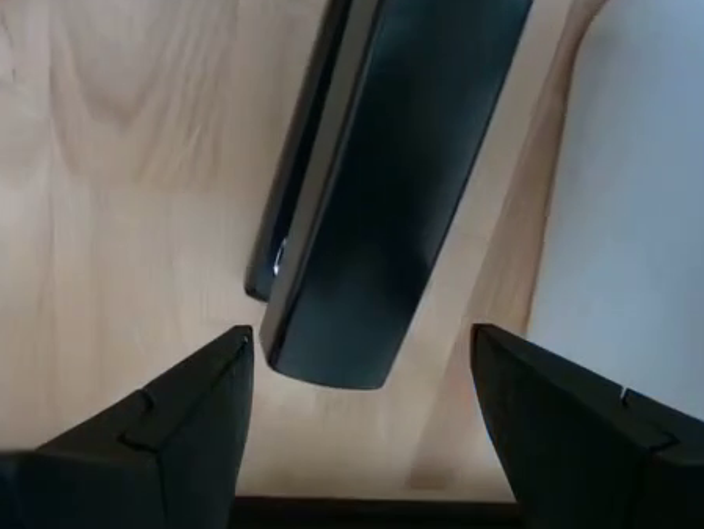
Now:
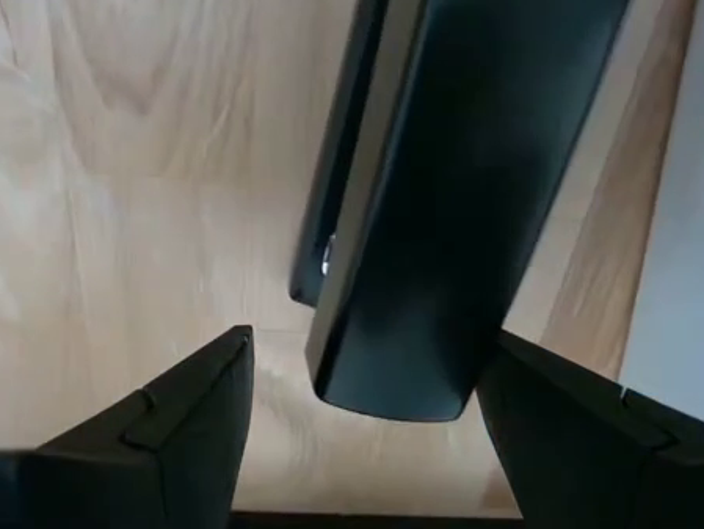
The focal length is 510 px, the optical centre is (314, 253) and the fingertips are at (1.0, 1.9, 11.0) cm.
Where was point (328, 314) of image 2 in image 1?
[282, 298]
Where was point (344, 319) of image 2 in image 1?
[295, 300]
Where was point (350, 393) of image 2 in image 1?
[298, 361]
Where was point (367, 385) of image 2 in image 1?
[313, 353]
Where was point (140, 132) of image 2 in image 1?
[121, 144]
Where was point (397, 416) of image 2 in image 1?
[333, 380]
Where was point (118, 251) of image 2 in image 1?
[92, 248]
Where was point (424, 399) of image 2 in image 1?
[356, 368]
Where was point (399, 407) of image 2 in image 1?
[335, 372]
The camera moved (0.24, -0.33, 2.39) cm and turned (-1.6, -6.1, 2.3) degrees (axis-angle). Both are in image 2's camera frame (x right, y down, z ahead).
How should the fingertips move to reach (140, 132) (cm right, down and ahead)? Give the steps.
In image 1: (121, 144)
Lens distortion: small
Corrected for the turn = (121, 144) rotated by (1.6, 6.1, -2.3) degrees = (176, 140)
Shift in x = 176 - 140 = 36 px
Pixels from centre = 176 - 314 = -138 px
Depth = (focal length * move right - pixels from centre * move ahead) / shift = (510 * 0.24 - (-138) * 2.39) / 36 = (122.4 - (-329.82)) / 36 = 452.22 / 36 = 12.6 cm
Right of the camera = (x - centre x) * depth / focal length = (140 - 314) * 12.6 / 510 = -4.3 cm
Down from the camera = (y - centre y) * depth / focal length = (132 - 253) * 12.6 / 510 = -3.0 cm
From the fingertips = (right, down, depth) - fingertips = (-4.3, -3.0, 12.6) - (1.0, 1.9, 11.0) = (-5.3, -4.9, 1.6) cm
Would the fingertips close on that exact spot? no
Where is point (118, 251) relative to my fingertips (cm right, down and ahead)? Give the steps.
In image 1: (92, 248)
Lens distortion: small
Corrected for the turn = (92, 248) rotated by (1.6, 6.1, -2.3) degrees = (154, 242)
Shift in x = 154 - 118 = 36 px
Pixels from centre = 154 - 314 = -160 px
Depth = (focal length * move right - pixels from centre * move ahead) / shift = (510 * 0.24 - (-160) * 2.39) / 36 = (122.4 - (-382.4)) / 36 = 504.8 / 36 = 14.0 cm
Right of the camera = (x - centre x) * depth / focal length = (118 - 314) * 14.0 / 510 = -5.4 cm
Down from the camera = (y - centre y) * depth / focal length = (251 - 253) * 14.0 / 510 = -0.1 cm
From the fingertips = (right, down, depth) - fingertips = (-5.4, -0.1, 14.0) - (1.0, 1.9, 11.0) = (-6.4, -2.0, 3.0) cm
Would the fingertips close on that exact spot? no
